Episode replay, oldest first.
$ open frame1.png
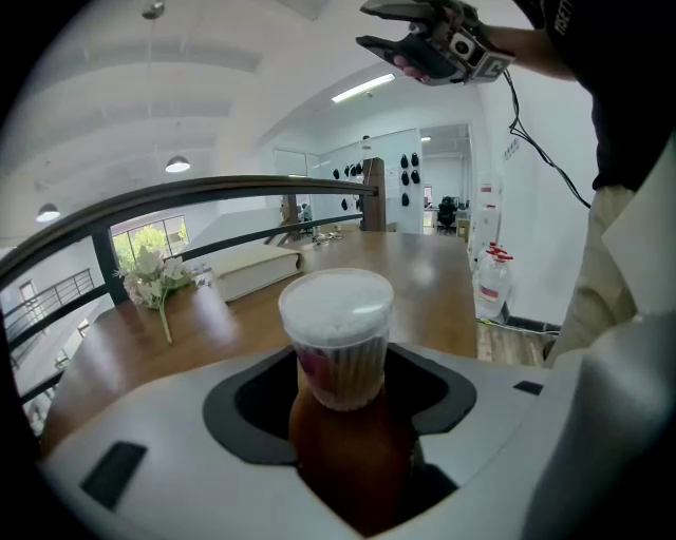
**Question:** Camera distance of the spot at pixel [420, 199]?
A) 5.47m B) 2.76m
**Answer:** B

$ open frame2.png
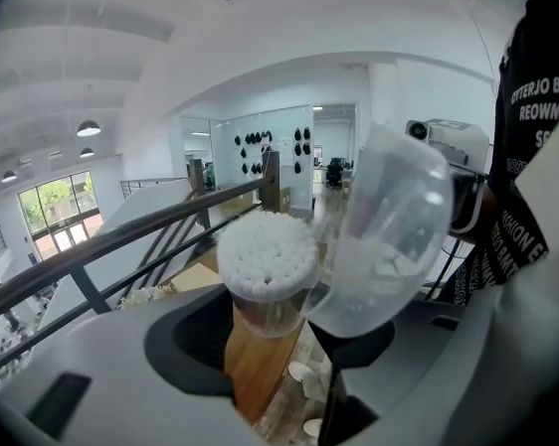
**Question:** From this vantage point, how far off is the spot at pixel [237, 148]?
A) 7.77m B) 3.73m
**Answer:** B

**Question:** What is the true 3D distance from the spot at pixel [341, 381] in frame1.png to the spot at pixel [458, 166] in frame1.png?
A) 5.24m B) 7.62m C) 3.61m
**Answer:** B

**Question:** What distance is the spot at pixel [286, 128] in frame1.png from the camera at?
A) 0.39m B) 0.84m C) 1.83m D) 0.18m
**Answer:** C

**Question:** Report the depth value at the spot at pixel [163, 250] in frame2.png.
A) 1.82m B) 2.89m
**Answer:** A

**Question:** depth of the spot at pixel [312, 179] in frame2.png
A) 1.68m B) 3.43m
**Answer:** B

